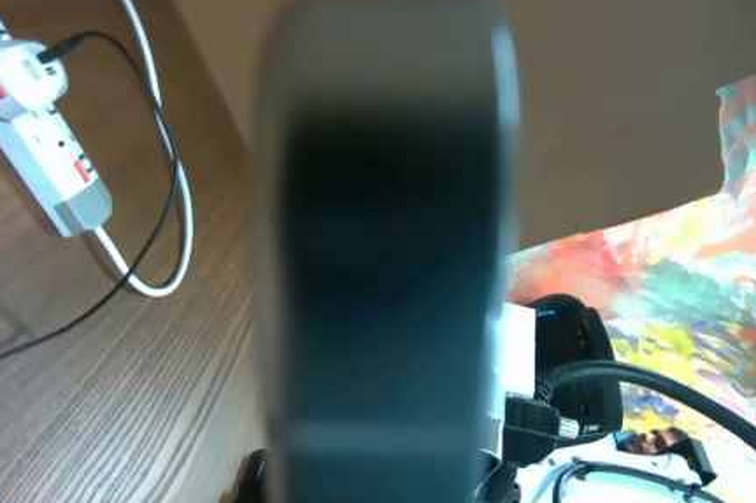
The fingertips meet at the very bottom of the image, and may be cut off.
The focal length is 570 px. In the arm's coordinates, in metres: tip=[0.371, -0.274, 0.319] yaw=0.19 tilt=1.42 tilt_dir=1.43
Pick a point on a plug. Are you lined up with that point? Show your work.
Plug: at (18, 83)
Going straight down, the gripper lands: left of the image
Error right in the image ≈ -0.019 m, ignoring height (the point only appears right of the landing spot because of the viewpoint)
Error up in the image ≈ 0.348 m
Image right, in the arm's axes = (cos(yaw), sin(yaw)) = (cos(0.19), sin(0.19)) = (0.982, 0.189)
Image up, in the arm's axes = (-sin(yaw), cos(yaw)) = (-0.189, 0.982)
Move = error right * image right + error up * image up = -0.019 * (0.982, 0.189) + 0.348 * (-0.189, 0.982) = (-0.084, 0.338) m
Goal = tip + move = (0.371, -0.274) + (-0.084, 0.338) = (0.287, 0.064) m
Distance to move = sqrt((-0.084)^2 + 0.338^2) = 0.348 m
Lined up (within 0.02 m)? 0.348 >= 0.02, so no
